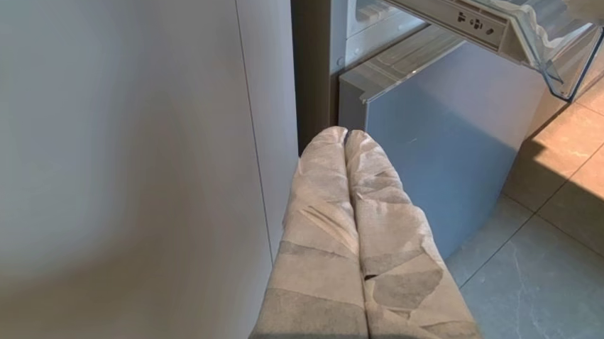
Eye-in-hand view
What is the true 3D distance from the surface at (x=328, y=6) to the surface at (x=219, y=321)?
507 mm.

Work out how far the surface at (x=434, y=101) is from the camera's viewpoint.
635 mm.

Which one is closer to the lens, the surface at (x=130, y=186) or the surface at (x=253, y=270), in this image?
The surface at (x=130, y=186).

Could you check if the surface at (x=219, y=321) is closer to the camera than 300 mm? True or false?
False.

